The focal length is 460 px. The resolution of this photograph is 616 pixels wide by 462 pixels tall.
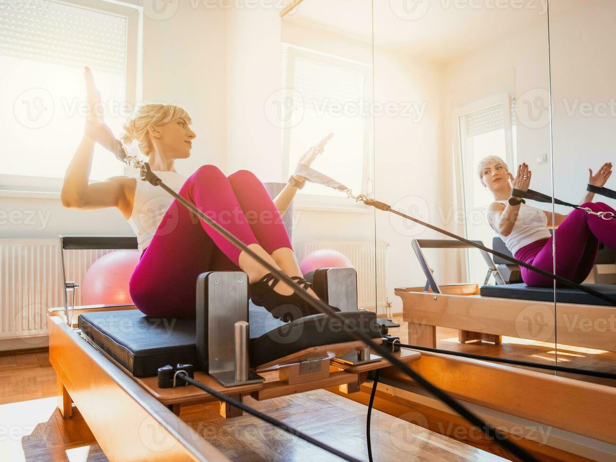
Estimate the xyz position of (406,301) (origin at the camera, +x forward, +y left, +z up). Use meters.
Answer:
(2.15, -0.46, -0.33)

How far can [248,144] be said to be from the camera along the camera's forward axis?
11.6ft

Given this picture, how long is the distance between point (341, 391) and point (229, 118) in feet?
9.66

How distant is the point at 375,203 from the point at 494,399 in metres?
0.71

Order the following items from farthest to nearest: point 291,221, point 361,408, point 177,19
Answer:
point 177,19
point 291,221
point 361,408

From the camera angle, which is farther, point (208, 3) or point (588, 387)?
point (208, 3)

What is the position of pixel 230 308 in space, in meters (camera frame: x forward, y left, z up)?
(0.98, 0.16, -0.16)

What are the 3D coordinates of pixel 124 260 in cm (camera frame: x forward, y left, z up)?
(277, 110, -18)

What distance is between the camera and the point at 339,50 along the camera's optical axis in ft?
10.4

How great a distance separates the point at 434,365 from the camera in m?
1.11

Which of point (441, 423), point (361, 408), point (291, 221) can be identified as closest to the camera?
point (441, 423)

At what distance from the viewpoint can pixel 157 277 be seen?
129 centimetres

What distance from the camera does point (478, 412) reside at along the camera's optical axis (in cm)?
101

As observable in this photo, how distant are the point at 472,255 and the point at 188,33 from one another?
2852 millimetres

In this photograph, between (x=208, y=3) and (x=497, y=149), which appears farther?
(x=208, y=3)

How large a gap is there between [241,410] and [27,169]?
9.43 ft

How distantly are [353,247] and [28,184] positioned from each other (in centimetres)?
228

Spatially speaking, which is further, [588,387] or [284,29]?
[284,29]

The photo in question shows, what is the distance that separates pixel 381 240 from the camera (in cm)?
268

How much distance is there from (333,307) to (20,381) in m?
1.82

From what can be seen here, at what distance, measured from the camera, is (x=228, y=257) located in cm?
121

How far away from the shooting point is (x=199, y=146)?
359cm

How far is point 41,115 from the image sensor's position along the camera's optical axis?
3133mm
